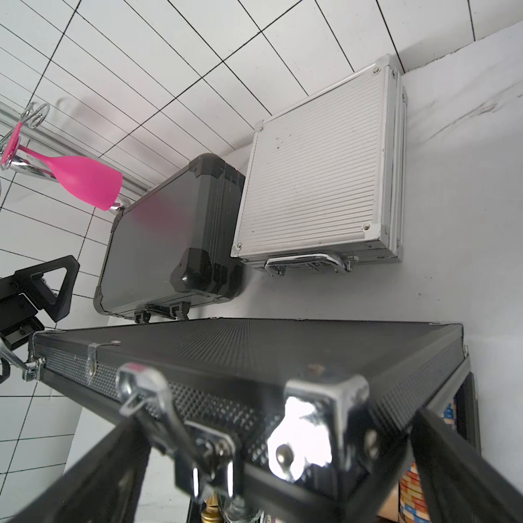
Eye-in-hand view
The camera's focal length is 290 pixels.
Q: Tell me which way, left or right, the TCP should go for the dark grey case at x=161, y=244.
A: Left.
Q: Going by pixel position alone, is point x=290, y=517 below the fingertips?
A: Yes.
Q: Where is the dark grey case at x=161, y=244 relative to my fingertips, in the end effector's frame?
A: 19.4 centimetres left, then 9.8 centimetres down, then 36.5 centimetres forward.
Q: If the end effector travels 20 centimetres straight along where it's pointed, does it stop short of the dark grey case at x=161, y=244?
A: Yes.
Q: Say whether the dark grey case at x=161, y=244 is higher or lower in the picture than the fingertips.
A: Higher.
